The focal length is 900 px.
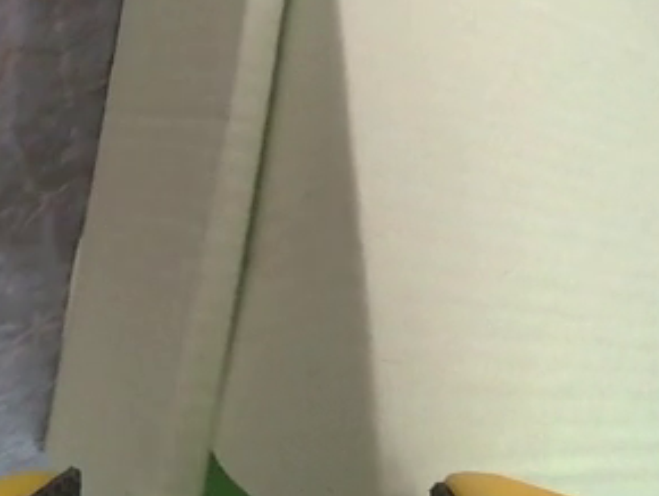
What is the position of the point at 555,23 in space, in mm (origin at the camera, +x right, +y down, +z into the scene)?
(37, -37, 147)

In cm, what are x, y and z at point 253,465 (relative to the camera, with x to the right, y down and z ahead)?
(-0.9, 2.6, 11.0)

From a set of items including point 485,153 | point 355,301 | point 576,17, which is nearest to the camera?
point 355,301

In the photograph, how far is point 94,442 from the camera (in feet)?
0.439

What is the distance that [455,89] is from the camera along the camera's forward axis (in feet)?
0.411

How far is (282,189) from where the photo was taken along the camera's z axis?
0.383 feet

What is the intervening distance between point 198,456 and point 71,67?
0.066 metres

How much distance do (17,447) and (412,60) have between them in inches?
3.52

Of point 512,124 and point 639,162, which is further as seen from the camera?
point 639,162

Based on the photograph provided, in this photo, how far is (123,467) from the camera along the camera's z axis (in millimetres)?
126

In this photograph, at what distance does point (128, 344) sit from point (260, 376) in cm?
2.7

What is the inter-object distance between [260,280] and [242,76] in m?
0.027

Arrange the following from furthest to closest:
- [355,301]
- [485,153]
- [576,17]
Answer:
[576,17] > [485,153] > [355,301]

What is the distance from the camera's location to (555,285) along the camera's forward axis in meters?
0.127

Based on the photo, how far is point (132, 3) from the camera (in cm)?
14.3

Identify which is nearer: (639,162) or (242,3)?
(242,3)

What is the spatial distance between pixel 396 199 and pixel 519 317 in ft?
0.076

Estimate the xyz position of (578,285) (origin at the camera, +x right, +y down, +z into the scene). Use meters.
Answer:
(0.035, 0.005, 0.131)

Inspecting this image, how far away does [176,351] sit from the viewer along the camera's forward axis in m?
0.120

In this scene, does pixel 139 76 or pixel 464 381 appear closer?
pixel 464 381

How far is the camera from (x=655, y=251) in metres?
0.151

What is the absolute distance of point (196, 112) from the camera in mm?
124
